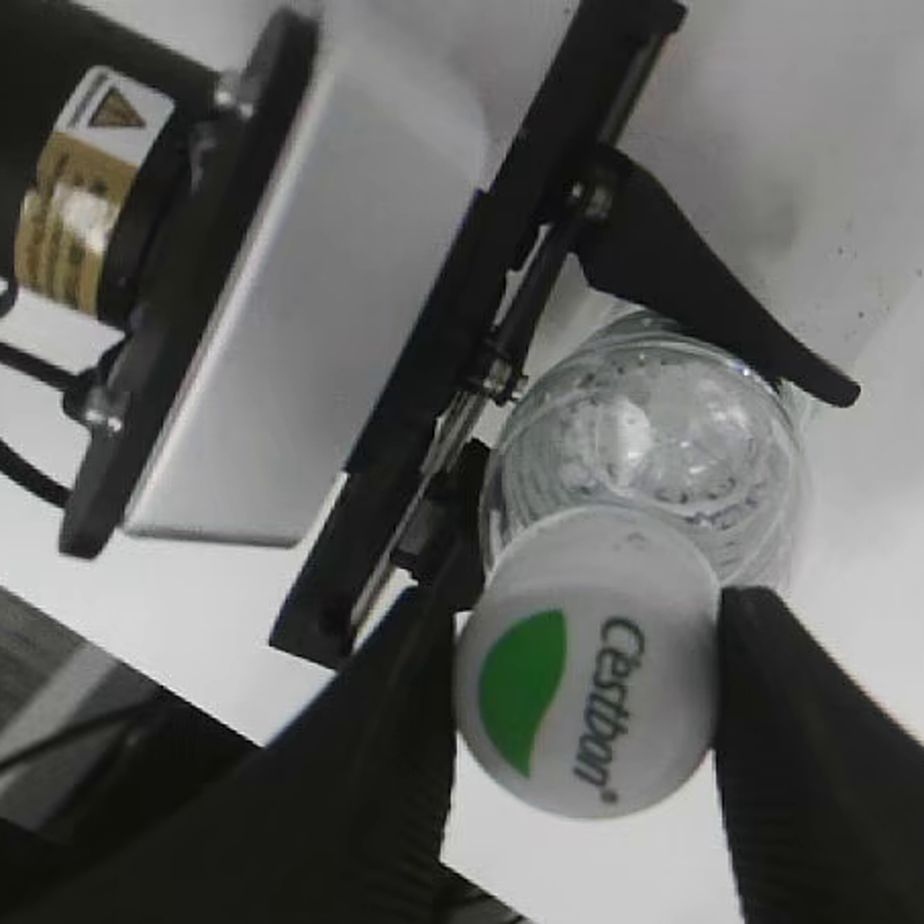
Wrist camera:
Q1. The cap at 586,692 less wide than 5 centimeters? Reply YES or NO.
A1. YES

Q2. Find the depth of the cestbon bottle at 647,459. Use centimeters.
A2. 17.5 centimeters

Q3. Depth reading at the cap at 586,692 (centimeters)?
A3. 11.0 centimeters

